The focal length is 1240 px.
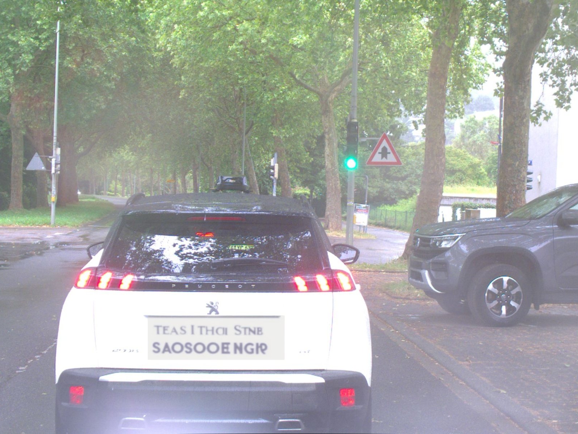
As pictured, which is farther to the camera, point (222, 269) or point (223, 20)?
point (223, 20)

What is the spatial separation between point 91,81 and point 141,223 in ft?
207

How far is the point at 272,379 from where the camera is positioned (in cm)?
635

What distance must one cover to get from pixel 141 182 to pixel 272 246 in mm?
754

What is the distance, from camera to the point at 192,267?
250 inches

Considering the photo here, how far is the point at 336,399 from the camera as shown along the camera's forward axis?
21.2 ft

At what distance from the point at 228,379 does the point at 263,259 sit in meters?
0.63

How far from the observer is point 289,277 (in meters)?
6.39

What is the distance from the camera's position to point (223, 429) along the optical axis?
6289 mm

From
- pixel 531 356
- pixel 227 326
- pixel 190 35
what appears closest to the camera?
pixel 227 326

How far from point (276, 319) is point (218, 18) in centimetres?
4228

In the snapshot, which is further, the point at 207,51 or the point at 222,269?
the point at 207,51

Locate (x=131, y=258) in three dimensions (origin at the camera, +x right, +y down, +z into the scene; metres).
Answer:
(-0.82, 0.22, 6.45)

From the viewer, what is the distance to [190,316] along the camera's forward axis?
249 inches

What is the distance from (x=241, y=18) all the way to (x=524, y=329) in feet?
110

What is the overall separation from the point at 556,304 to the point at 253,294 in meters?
9.47

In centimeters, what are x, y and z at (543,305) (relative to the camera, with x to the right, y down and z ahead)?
(308, 106, 1503)

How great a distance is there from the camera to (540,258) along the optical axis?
14914 millimetres

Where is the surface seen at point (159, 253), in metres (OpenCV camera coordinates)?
(-0.67, 0.19, 6.41)

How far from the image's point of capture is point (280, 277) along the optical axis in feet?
20.9

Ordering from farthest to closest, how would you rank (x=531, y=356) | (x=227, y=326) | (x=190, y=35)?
(x=190, y=35) > (x=531, y=356) > (x=227, y=326)

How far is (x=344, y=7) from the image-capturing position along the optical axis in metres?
35.4

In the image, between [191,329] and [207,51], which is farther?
[207,51]
